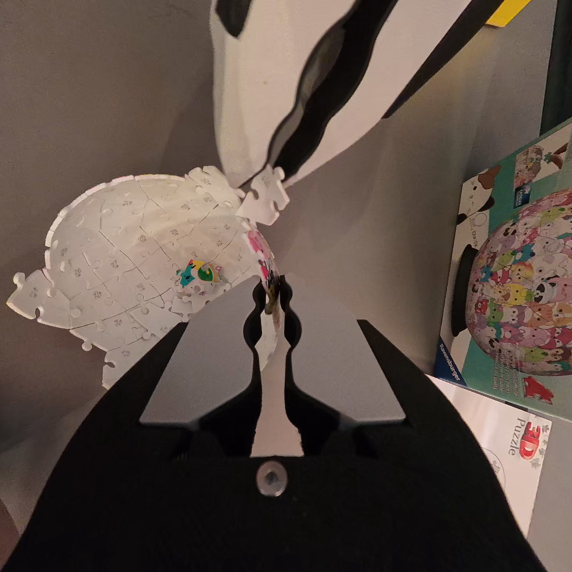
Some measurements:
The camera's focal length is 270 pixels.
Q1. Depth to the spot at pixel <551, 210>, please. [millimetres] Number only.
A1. 184

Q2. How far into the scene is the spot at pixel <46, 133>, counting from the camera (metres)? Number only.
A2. 0.219

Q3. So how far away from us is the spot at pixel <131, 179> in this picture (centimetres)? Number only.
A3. 13.0

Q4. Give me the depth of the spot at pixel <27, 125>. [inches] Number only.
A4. 8.5

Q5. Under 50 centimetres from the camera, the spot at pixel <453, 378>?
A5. Yes

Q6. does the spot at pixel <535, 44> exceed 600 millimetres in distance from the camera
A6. No

